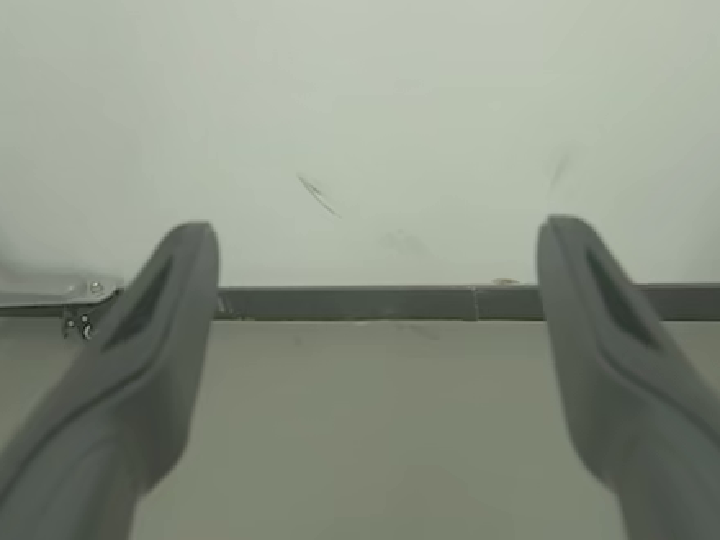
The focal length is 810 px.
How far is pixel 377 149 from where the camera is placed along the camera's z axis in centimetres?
89.6

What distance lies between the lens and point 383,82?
85.0 centimetres

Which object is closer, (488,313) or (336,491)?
(336,491)

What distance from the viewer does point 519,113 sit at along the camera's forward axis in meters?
0.834

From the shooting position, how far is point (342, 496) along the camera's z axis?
2.653ft

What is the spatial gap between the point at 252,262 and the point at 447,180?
0.283 m

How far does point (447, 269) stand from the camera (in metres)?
0.969

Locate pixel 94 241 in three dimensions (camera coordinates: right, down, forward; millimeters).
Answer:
(-355, -39, 1069)

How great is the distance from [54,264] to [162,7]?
426mm

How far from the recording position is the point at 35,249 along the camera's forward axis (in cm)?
109.9

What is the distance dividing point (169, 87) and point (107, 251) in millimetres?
272

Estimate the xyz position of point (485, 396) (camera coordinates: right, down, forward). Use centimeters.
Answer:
(13.7, 13.8, 88.8)

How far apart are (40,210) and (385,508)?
612 mm

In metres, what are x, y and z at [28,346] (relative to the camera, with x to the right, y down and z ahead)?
(-0.452, 0.103, 1.089)

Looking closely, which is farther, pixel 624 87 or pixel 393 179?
pixel 393 179

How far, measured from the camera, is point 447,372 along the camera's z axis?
0.928 meters

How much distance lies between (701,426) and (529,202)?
824 mm

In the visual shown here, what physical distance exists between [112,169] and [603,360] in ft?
3.204

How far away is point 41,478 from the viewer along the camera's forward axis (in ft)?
0.246

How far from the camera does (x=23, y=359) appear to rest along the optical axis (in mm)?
1069
